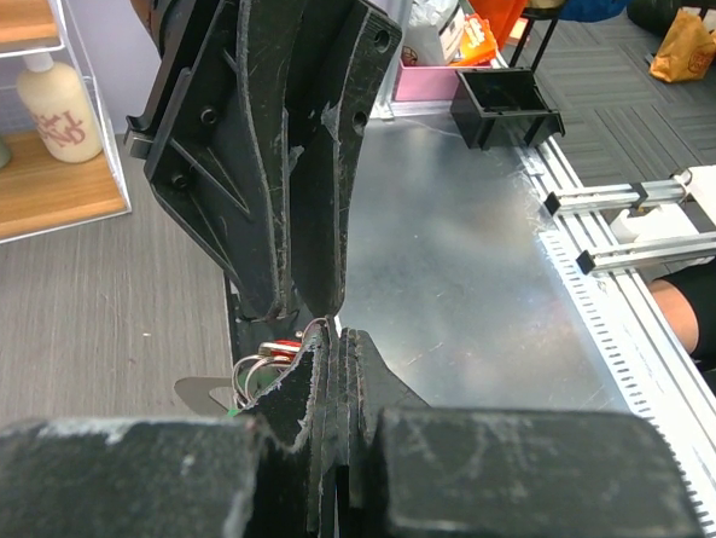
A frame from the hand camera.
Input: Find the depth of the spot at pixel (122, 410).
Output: ~511 millimetres
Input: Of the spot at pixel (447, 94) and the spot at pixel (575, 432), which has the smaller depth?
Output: the spot at pixel (575, 432)
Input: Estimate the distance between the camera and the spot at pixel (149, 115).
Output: ~190 millimetres
